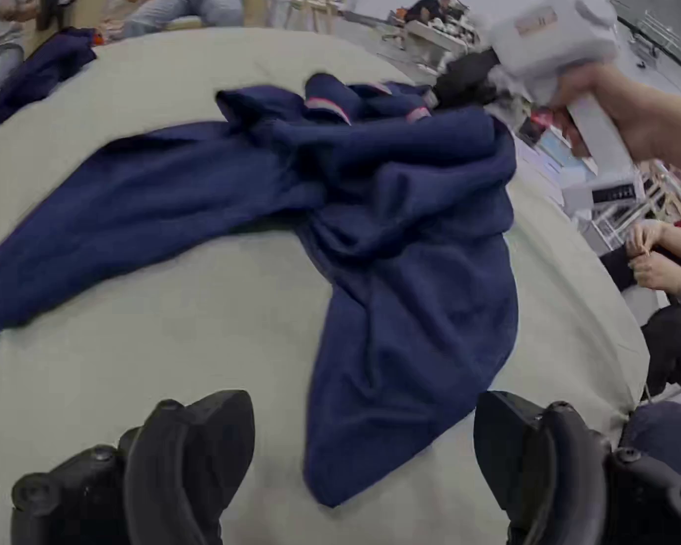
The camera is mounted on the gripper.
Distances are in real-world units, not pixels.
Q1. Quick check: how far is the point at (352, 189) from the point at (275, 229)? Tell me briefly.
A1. Roughly 60 mm in a straight line.

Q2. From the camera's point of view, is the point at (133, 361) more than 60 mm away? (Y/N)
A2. Y

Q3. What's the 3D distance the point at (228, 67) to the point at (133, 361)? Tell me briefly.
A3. Estimated: 442 mm.

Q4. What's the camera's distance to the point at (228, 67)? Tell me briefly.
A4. 348 mm.

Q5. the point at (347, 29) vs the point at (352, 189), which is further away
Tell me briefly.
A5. That's the point at (347, 29).

